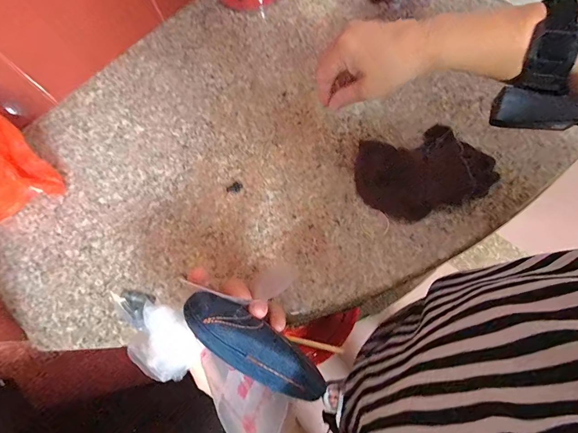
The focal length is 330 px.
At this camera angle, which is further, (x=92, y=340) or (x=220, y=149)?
(x=220, y=149)

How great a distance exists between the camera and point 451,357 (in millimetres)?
250

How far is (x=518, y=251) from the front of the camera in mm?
1340

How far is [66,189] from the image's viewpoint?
445 millimetres

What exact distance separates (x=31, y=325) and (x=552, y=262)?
525 mm

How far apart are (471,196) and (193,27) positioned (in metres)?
0.47

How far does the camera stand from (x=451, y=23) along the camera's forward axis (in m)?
0.29

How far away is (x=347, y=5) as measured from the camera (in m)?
0.51

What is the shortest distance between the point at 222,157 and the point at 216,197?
0.185 feet

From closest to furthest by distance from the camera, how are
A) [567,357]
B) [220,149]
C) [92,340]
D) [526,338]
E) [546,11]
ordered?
[567,357] → [526,338] → [546,11] → [92,340] → [220,149]

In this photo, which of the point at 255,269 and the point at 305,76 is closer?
the point at 255,269

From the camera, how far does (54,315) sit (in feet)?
1.28

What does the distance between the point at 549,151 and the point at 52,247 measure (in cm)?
62.0

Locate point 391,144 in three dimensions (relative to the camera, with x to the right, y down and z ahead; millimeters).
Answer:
(131, -93, 412)

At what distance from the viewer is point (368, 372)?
345 millimetres

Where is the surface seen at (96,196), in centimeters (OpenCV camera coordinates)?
(-23.8, -2.5, 43.7)

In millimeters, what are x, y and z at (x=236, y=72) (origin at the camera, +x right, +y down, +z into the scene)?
(-73, -205, 481)

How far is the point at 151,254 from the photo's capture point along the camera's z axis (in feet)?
1.31

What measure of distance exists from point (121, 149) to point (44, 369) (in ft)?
0.90

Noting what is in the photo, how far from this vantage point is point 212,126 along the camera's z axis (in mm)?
453

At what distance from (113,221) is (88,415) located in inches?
8.70

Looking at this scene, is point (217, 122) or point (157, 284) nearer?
point (157, 284)

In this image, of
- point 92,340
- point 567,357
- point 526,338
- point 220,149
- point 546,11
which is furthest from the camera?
point 220,149
